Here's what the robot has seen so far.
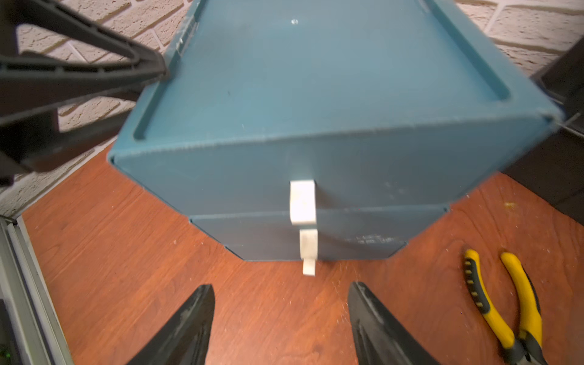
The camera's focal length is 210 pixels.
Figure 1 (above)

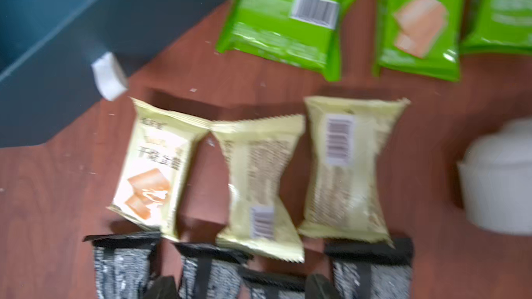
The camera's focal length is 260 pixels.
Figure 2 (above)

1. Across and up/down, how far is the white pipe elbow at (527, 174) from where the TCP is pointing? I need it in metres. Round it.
right by 0.13 m / up by 0.02 m
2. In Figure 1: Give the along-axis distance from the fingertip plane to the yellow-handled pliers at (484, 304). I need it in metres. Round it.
0.08 m
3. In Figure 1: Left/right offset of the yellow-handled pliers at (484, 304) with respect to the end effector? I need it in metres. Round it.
right by 0.21 m
